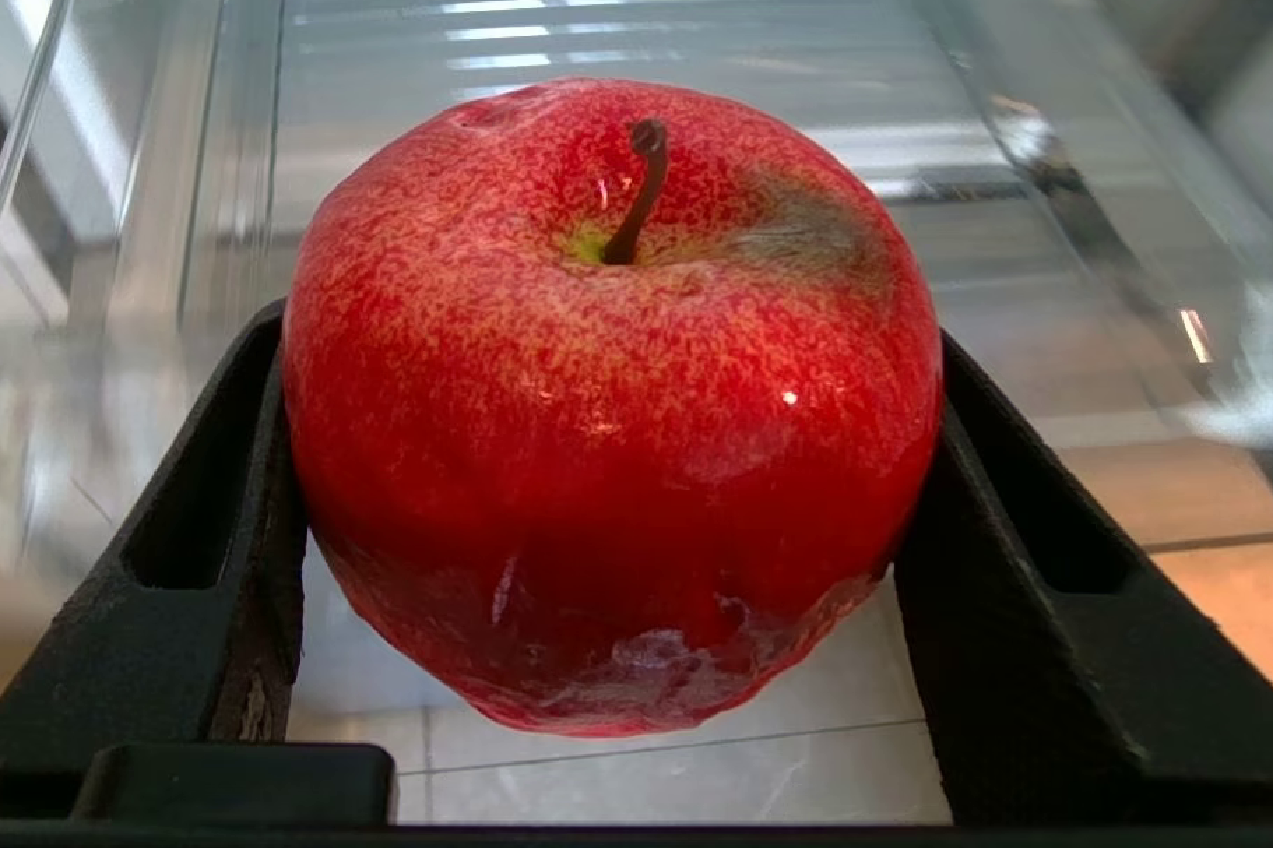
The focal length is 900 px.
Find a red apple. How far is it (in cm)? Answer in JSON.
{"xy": [609, 444], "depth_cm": 7.3}
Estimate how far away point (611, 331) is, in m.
0.077
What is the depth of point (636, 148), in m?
0.098
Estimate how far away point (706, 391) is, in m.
0.074
